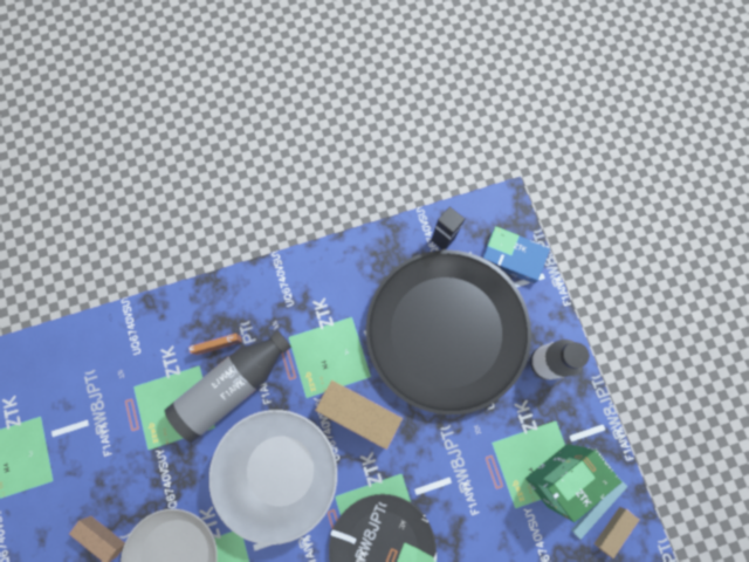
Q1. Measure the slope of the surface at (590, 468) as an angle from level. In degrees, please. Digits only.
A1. 0

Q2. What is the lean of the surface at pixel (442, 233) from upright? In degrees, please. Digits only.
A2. 0

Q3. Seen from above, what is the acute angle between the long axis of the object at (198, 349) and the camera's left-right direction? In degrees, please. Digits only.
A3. 16

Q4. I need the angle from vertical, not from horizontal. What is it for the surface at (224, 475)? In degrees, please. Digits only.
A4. 30

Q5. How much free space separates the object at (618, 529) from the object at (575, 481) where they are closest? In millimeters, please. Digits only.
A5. 55

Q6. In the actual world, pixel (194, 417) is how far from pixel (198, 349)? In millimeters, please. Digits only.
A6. 90

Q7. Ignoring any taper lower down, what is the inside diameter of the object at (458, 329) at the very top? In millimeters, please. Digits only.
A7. 212

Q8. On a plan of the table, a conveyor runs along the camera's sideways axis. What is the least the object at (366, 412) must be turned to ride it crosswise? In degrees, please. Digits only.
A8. 63

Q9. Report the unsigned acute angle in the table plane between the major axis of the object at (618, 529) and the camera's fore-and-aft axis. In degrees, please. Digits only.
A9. 39

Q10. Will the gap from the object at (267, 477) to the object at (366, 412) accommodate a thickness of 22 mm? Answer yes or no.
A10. no

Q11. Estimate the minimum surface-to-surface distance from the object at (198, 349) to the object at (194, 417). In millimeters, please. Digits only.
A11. 11

